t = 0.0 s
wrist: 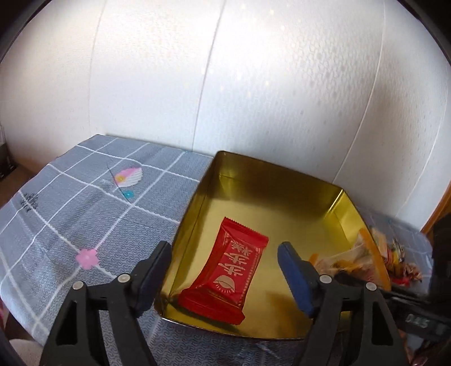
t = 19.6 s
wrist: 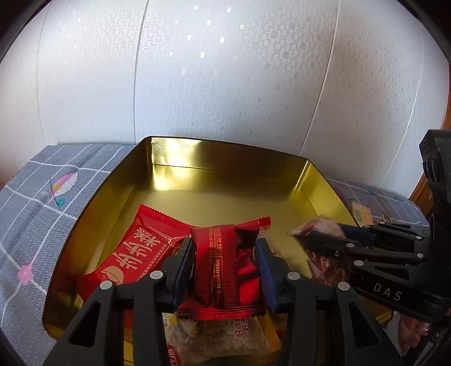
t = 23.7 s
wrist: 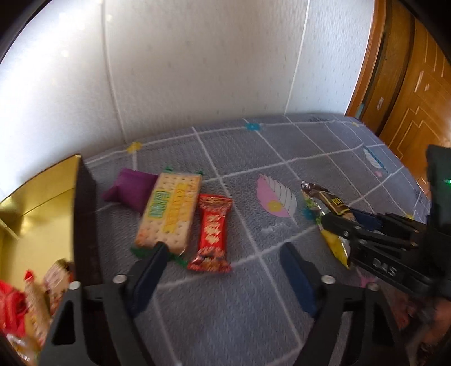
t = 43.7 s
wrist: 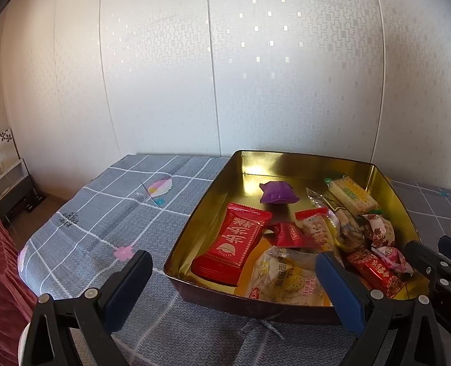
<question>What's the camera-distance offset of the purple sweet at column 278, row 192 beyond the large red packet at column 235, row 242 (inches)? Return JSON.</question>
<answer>{"value_in": 2.3}</answer>
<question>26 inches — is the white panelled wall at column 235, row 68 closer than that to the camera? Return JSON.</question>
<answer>{"value": true}</answer>
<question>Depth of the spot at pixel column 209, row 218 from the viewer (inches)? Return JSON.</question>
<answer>{"value_in": 10.4}</answer>
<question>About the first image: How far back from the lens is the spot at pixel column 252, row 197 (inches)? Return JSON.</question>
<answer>{"value_in": 11.7}</answer>
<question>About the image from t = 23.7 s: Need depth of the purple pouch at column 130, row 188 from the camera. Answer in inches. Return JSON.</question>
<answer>{"value_in": 6.4}</answer>
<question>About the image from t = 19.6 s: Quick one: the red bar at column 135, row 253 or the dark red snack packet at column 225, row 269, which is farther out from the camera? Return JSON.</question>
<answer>{"value": "red bar"}</answer>
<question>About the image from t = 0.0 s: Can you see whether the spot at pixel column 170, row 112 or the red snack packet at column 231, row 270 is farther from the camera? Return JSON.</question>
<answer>{"value": "spot at pixel column 170, row 112"}</answer>
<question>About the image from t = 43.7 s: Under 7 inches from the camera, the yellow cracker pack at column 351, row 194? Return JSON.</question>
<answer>{"value": false}</answer>
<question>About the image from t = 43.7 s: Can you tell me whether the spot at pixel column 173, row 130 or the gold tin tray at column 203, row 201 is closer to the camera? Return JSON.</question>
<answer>{"value": "gold tin tray at column 203, row 201"}</answer>
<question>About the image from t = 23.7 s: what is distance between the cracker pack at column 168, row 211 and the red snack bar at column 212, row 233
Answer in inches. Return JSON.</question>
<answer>{"value_in": 1.9}</answer>
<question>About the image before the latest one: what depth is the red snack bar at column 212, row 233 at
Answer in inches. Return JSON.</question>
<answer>{"value_in": 5.9}</answer>
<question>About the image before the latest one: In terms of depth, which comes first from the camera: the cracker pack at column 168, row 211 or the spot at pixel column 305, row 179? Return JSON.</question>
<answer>{"value": "cracker pack at column 168, row 211"}</answer>
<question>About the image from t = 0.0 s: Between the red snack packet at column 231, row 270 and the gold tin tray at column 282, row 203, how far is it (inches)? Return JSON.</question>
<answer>{"value_in": 7.4}</answer>
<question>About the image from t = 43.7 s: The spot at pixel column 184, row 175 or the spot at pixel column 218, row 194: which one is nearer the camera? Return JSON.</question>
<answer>{"value": "spot at pixel column 218, row 194"}</answer>
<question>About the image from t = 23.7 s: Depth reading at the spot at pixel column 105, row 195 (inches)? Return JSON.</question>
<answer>{"value_in": 6.2}</answer>
